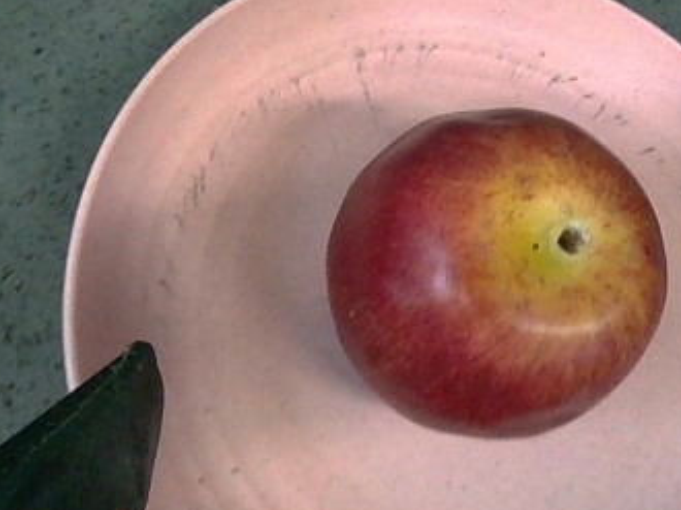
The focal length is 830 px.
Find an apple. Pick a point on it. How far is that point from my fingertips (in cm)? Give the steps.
Where the fingertips would meet: pixel (483, 380), depth ≈ 10.2 cm
Apple: pixel (498, 246), depth ≈ 17.0 cm
Forward = object depth - fingertip depth = 17.0 - 10.2 = 6.8 cm
Right of the fingertips ≈ 0.9 cm
Down from the fingertips ≈ -1.3 cm
Distance = √(forward² + right² + down²) = √(6.8² + 0.9² + (-1.3)²) = 7.0 cm
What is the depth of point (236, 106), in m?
0.235
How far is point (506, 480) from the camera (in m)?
0.216
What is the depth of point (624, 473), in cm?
22.7
